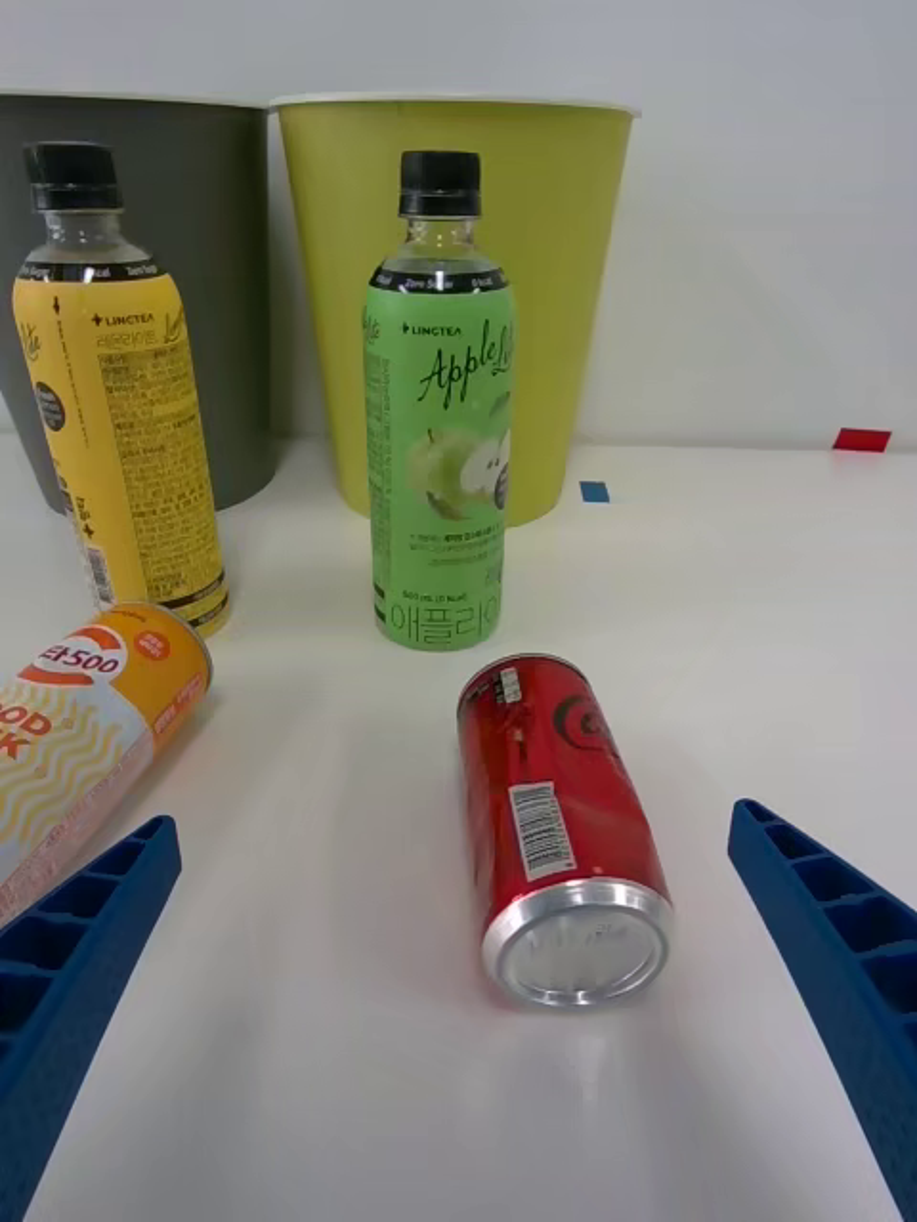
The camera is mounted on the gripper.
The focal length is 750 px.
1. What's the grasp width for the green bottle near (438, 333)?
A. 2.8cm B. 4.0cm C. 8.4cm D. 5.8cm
D
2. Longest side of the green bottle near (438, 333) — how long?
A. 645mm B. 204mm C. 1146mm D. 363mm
B
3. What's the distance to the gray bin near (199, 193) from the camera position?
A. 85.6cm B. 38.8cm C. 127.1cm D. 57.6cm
B
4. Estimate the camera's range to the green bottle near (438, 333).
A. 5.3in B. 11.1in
B
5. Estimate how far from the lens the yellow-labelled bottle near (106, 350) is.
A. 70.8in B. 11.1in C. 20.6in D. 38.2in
B
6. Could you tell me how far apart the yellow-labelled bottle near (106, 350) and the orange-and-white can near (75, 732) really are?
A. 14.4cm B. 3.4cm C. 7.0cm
A
